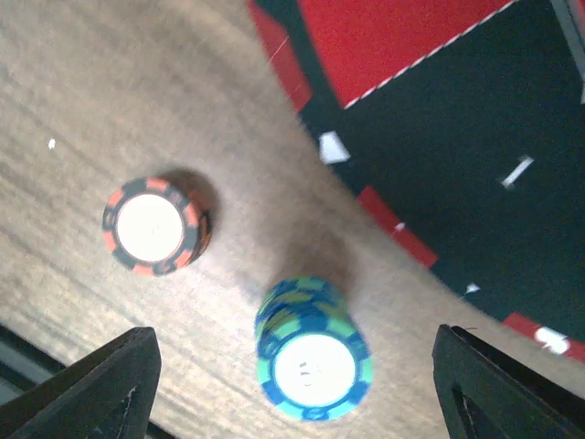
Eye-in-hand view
Prompt: how far past the spot at 79,414 is the spot at 85,175, depth-wise
(Unit: m)
Response: 0.097

Prompt: the depth at the spot at 221,55 (m)?
Response: 0.148

Prompt: I'd like the distance from the camera to the spot at 345,291. (Unit: m)
Response: 0.160

Prompt: Distance from camera to the spot at 184,283: does it exceed 0.3 meters? True or false?
Response: false

Prompt: How far off is the spot at 291,365 from whoever took this picture (m)?
Response: 0.120

